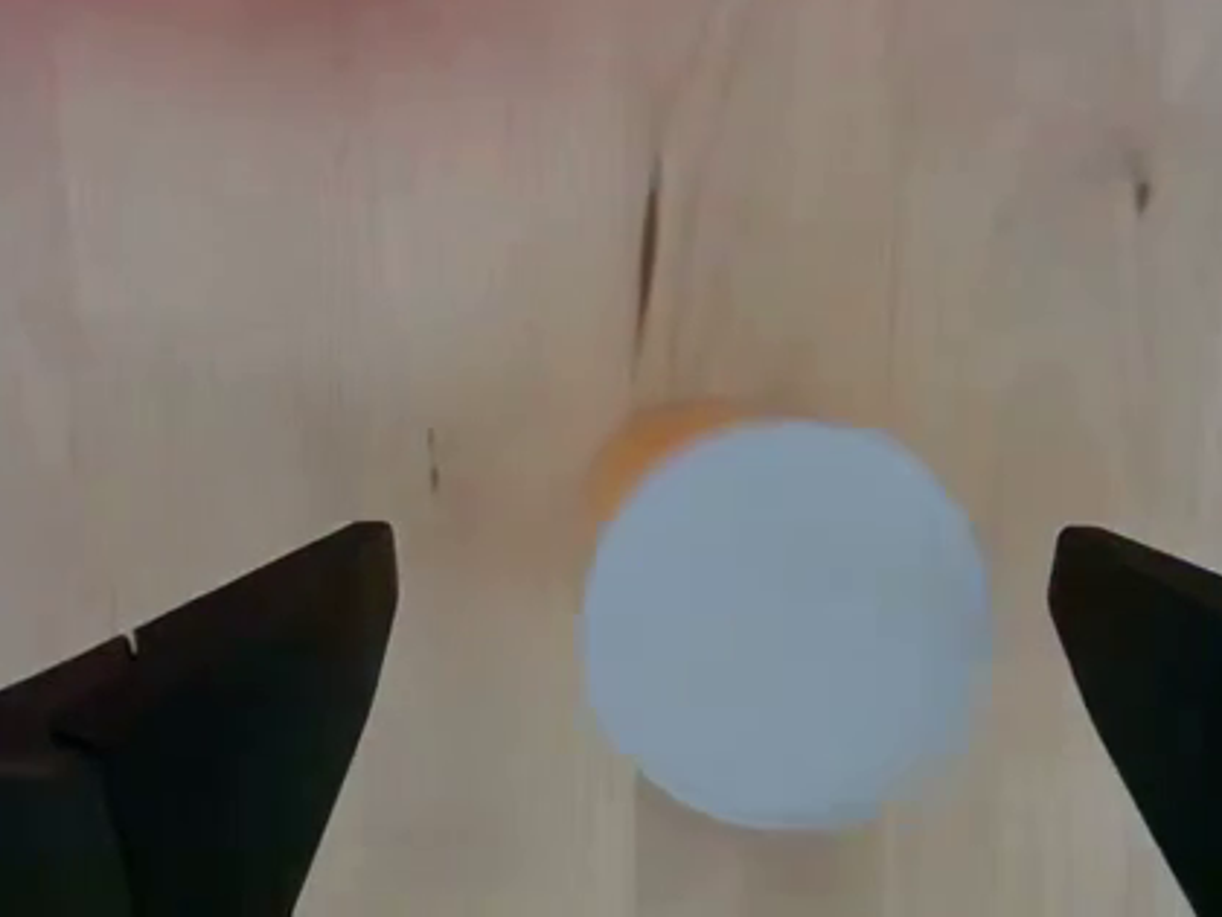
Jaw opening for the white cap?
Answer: Approx. 4.5 cm
